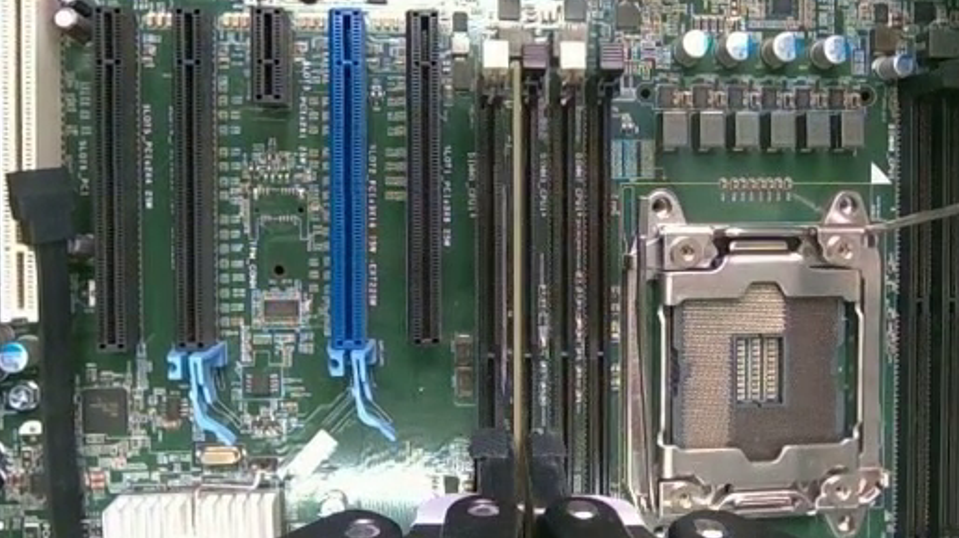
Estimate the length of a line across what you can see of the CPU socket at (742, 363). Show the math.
True size ≈ 7.7 cm
Endpoints: (624, 362), (879, 365)
Apparent size = √((879 - 624)² + (365 - 362)²) = 255 px
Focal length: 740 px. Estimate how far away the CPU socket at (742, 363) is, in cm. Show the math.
Distance = focal length · true size / apparent size = 740 · 7.7 / 255 = 22.3 cm
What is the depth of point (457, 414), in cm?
20.7
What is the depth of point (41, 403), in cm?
18.8
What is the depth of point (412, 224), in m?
0.203
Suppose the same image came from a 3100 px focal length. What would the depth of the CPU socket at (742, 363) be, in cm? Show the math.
Distance = focal length · true size / apparent size = 3100 · 7.7 / 255 = 93.6 cm
